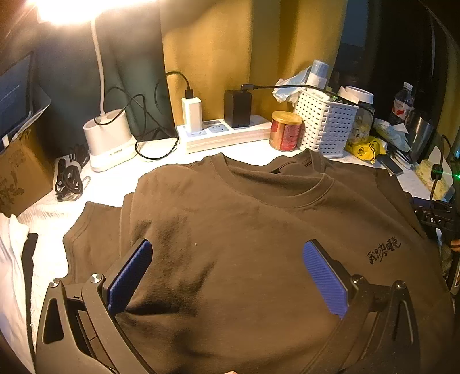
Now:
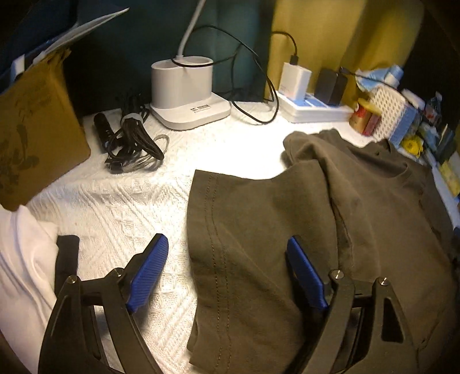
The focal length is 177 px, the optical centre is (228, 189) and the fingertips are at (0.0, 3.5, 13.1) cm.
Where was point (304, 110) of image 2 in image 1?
[196, 140]
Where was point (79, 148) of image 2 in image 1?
[45, 184]
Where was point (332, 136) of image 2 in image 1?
[213, 162]
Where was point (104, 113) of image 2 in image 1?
[64, 157]
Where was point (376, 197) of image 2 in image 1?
[236, 220]
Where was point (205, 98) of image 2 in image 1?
[122, 143]
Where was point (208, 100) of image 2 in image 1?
[123, 145]
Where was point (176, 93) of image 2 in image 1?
[99, 144]
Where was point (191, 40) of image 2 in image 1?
[106, 100]
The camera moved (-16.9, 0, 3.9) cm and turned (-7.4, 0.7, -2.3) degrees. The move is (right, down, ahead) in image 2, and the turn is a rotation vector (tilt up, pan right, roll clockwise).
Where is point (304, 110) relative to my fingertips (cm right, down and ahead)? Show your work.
In image 1: (196, 140)
Lens distortion: too large to triangulate
Depth ≈ 23.0 cm
Right of the camera ≈ 11.4 cm
Down from the camera ≈ -11.9 cm
From the fingertips = (right, down, depth) − fingertips = (11.4, -11.9, 23.0) − (0.0, 3.5, 13.1) = (11.4, -15.4, 9.9) cm
Would the fingertips close on that exact spot? no
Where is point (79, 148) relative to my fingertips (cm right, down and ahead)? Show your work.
In image 1: (45, 184)
Lens distortion: too large to triangulate
Depth ≈ 13.9 cm
Right of the camera ≈ -16.4 cm
Down from the camera ≈ -4.6 cm
From the fingertips = (right, down, depth) − fingertips = (-16.4, -4.6, 13.9) − (0.0, 3.5, 13.1) = (-16.4, -8.1, 0.8) cm
Would the fingertips close on that exact spot? no
